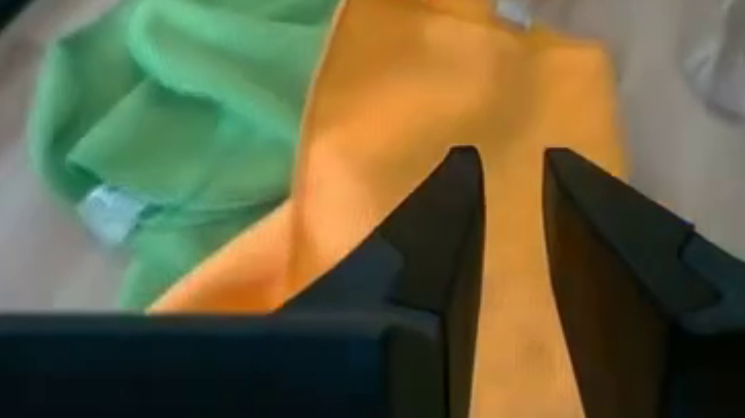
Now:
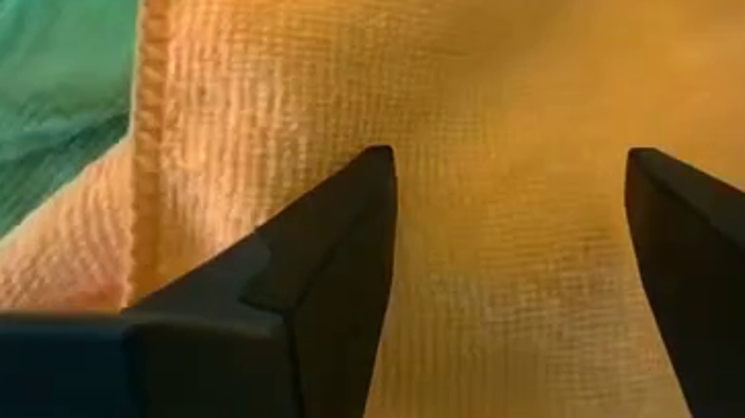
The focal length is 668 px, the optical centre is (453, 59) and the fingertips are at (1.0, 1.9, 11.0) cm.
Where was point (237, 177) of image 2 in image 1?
[340, 227]
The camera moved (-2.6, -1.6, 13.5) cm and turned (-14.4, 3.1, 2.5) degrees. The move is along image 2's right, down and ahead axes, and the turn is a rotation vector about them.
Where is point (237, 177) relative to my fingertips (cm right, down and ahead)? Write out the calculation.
Same point in image 1: (340, 227)
Lens distortion: small
Without the rotation = (340, 227) rotated by (14.4, -3.1, -2.5) degrees = (310, 62)
Disparity in y = 62 - 177 = -115 px
Pixels from centre = 62 - 59 = 3 px
Depth = (focal length · move down - pixels from centre · move ahead) / disparity = (668 · (-1.6) - 3 · 13.5) / (-115) = (-1068.8 - 40.5) / (-115) = -1109.3 / (-115) = 9.6 cm
Right of the camera = (x - centre x) · depth / focal length = (237 - 453) · 9.6 / 668 = -3.1 cm
Down from the camera = (y - centre y) · depth / focal length = (177 - 59) · 9.6 / 668 = 1.7 cm
Offset = (right, down, depth) - fingertips = (-3.1, 1.7, 9.6) - (1.0, 1.9, 11.0) = (-4.1, -0.2, -1.4) cm
Between the fingers? maybe
